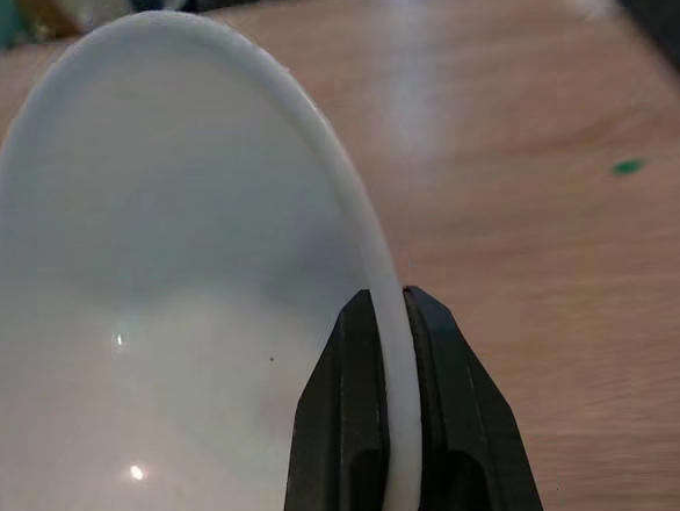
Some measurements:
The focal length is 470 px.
The estimated depth of the point at <93, 508> from the camera is thirteen centimetres.
The camera is separated from the point at <143, 21> by nine centimetres.
Of the point at <193, 80> and the point at <316, 114>, the one with the larger depth is the point at <193, 80>.
The z-distance from the camera to the point at <257, 309> is thirteen centimetres.
The point at <260, 476> appears at a camera distance of twelve centimetres.
The straight-line distance between the point at <72, 87> and the point at <143, 21> is three centimetres.
